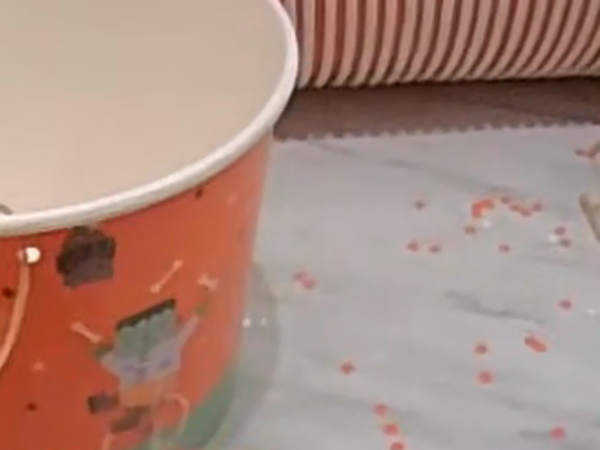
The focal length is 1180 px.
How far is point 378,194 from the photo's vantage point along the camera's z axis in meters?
0.508

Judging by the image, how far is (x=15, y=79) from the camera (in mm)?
411

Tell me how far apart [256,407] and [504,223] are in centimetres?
14.5

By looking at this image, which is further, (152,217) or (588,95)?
(588,95)

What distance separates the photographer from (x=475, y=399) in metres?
0.419

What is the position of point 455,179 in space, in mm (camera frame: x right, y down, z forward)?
(69, -20, 518)

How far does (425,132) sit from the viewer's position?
0.542 meters

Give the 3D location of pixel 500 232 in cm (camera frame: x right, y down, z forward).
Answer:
(8.4, 0.3, 49.2)

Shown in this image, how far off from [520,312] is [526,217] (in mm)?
59

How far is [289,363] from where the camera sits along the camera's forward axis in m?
0.430

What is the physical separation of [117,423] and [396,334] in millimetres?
130

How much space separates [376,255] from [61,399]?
6.97 inches

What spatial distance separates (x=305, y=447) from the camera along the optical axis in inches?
15.89

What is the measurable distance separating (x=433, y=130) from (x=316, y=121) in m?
0.054

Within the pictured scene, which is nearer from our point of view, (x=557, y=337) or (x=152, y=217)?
(x=152, y=217)

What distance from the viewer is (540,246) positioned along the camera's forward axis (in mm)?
487

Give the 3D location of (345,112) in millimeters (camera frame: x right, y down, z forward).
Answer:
(22, -53, 553)

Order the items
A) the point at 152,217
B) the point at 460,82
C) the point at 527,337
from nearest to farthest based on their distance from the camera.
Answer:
the point at 152,217 → the point at 527,337 → the point at 460,82

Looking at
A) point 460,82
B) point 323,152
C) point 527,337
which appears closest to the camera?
point 527,337

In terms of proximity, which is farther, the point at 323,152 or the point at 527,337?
the point at 323,152

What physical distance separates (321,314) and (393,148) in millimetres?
111

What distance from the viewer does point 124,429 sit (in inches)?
13.97

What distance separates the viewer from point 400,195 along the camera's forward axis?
50.8 centimetres
